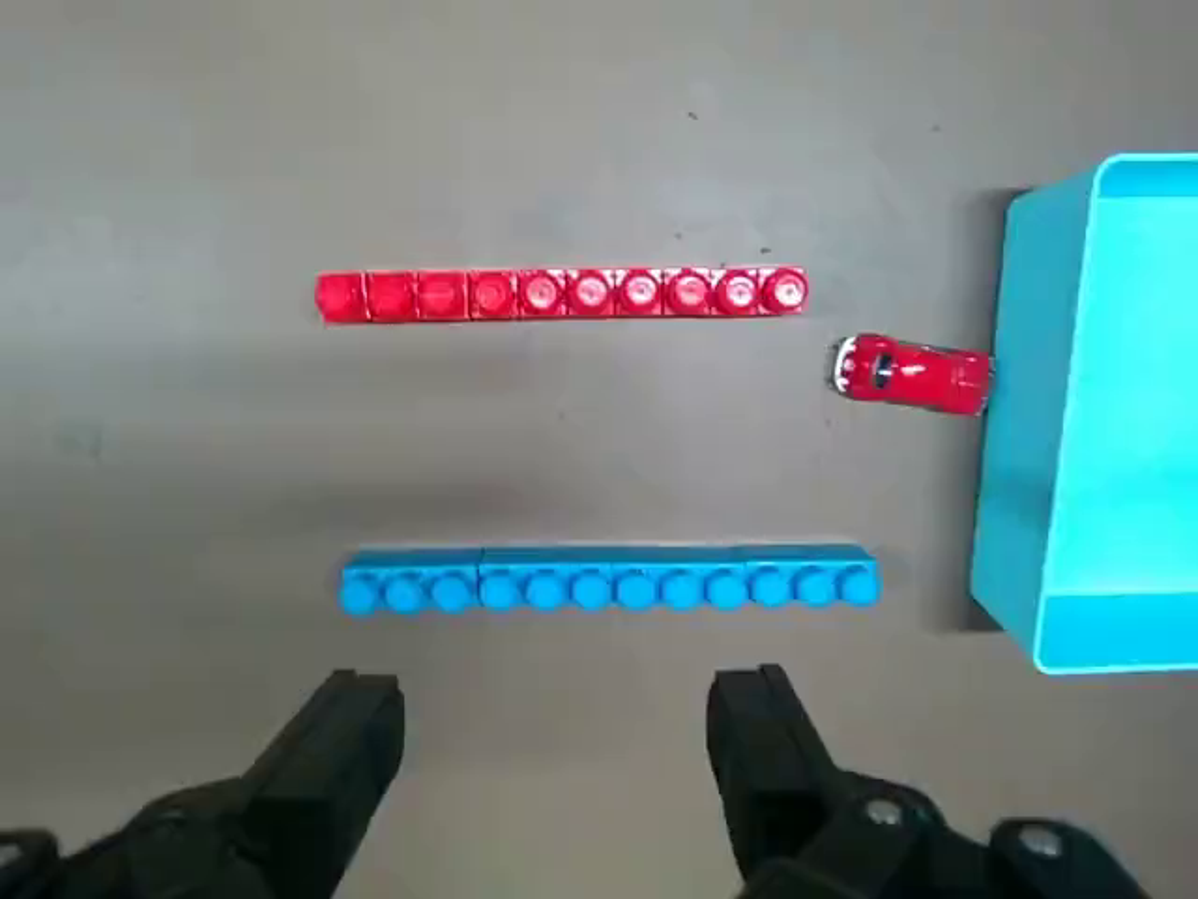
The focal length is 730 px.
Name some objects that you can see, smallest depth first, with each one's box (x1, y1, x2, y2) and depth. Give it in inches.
red toy block: [314, 272, 369, 324]; 17.7 in
red toy block: [365, 272, 416, 322]; 17.8 in
red toy block: [416, 272, 468, 320]; 17.8 in
red toy block: [470, 272, 519, 320]; 17.9 in
red toy block: [567, 270, 614, 318]; 17.9 in
red toy block: [517, 270, 567, 318]; 17.9 in
red toy block: [760, 268, 809, 315]; 18.0 in
red toy block: [616, 268, 663, 317]; 18.0 in
red toy block: [665, 268, 711, 317]; 18.0 in
red toy block: [713, 270, 758, 317]; 18.1 in
blue toy block: [341, 545, 878, 616]; 19.3 in
red toy car: [831, 333, 994, 416]; 19.5 in
light blue plastic bin: [972, 154, 1198, 674]; 21.7 in

